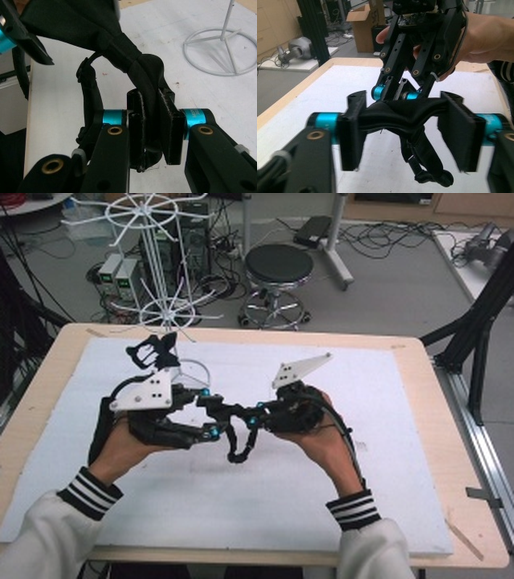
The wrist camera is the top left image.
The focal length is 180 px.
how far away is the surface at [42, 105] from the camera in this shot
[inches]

Around 13in.

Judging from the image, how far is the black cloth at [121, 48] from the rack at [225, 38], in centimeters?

Around 29cm.

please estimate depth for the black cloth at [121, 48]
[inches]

Around 3in.

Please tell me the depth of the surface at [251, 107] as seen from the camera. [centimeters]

Around 25cm.

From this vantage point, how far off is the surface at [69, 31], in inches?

Around 3in.

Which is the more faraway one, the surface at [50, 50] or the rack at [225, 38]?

The surface at [50, 50].

